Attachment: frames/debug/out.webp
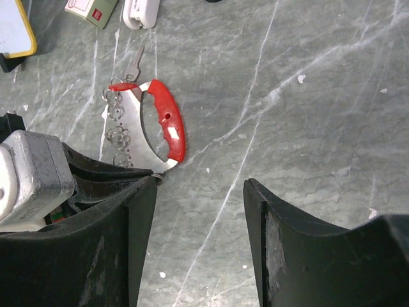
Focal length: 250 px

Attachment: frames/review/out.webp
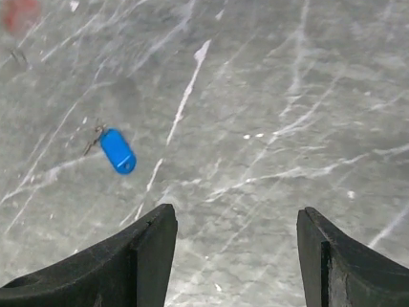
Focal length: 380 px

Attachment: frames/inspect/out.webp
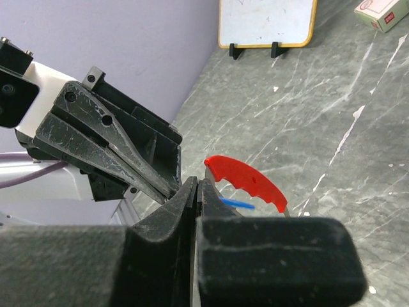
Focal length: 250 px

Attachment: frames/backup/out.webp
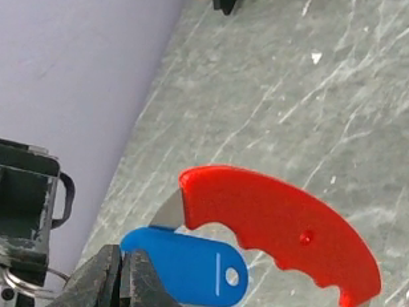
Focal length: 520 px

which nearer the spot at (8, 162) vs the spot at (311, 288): the spot at (8, 162)
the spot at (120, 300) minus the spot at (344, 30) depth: -40.1 cm
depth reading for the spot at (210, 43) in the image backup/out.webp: 69.3 cm
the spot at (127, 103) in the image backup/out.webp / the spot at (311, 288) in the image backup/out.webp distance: 47.0 cm
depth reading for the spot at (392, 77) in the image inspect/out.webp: 34.5 cm
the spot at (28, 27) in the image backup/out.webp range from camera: 70.7 cm
